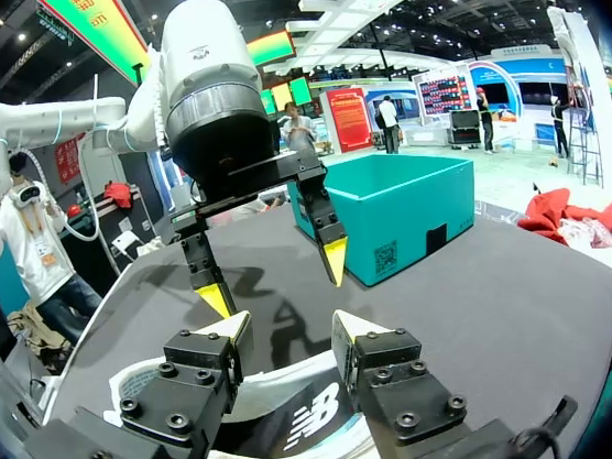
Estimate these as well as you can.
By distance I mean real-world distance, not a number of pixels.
How far from pixel (x=199, y=270) is pixel (x=379, y=143)?
7585 mm
I want to know how far pixel (x=188, y=379) is from the camera.
59 mm
What's the spatial distance between pixel (x=170, y=79) and pixel (x=294, y=298)?
341 mm
depth from camera for pixel (x=288, y=78)
7182 mm
Give the depth of pixel (x=379, y=143) relative to the camera.
6812 mm
Let me know the depth of pixel (x=294, y=298).
362 mm
If you measured straight from pixel (x=448, y=222) to pixel (x=288, y=78) with a ruler, what would you get?
8757 mm
